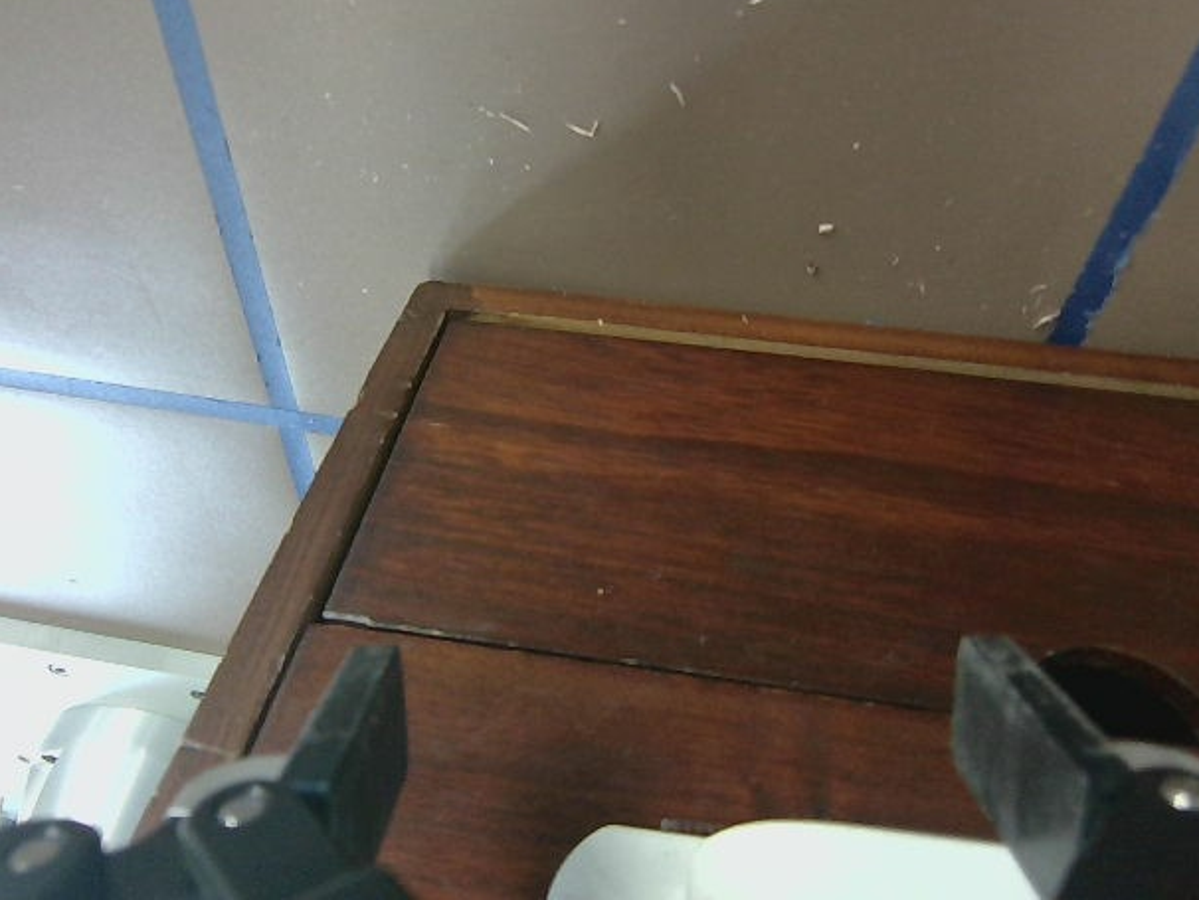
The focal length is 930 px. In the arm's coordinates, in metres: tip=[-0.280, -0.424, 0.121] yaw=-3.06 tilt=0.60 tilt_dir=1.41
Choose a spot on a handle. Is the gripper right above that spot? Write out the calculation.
Handle: pixel (758, 863)
Going straight down, the gripper lands at: (736, 239)
Error right in the picture ≈ 0.017 m
Error up in the picture ≈ -0.033 m
Picture right, in the arm's axes = (cos(yaw), sin(yaw)) = (cos(-3.06), sin(-3.06)) = (-0.997, -0.082)
Picture up, in the arm's axes = (-sin(yaw), cos(yaw)) = (0.082, -0.997)
Move = error right · picture right + error up · picture up = 0.017 · (-0.997, -0.082) + (-0.033) · (0.082, -0.997) = (-0.020, 0.032) m
New position = tip + move = (-0.280, -0.424) + (-0.020, 0.032) = (-0.300, -0.392) m
Length of the move = √((-0.020)² + 0.032²) = 0.038 m
Lined up (within 0.02 m)? 0.038 ≥ 0.02, so no
